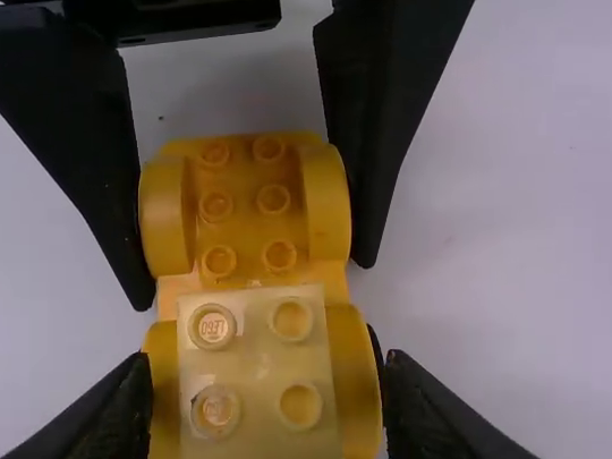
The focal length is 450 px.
Need the left-right offset of the pale-yellow studded plastic block at column 258, row 415 wrt the fingertips. Answer in millimeters. Just the number. Count right as positive.
Answer: -2
Gripper-frame vertical error to the pale-yellow studded plastic block at column 258, row 415 (millimeters)? Just the number. Count up as positive.
Answer: -3
Could you estimate how far the pale-yellow studded plastic block at column 258, row 415 is from the camera (millimeters)? Just the number.
Answer: 89
